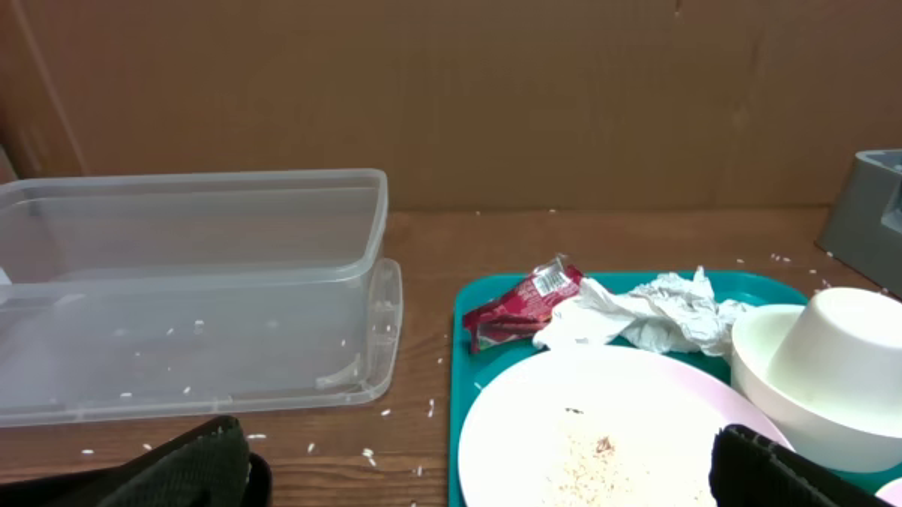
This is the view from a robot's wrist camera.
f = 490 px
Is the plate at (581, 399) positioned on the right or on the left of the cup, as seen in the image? Left.
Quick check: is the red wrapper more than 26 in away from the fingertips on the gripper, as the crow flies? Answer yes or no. No.
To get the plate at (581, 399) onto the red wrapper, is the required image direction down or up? Up.
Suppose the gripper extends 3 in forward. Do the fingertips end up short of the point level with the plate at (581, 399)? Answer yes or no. Yes.
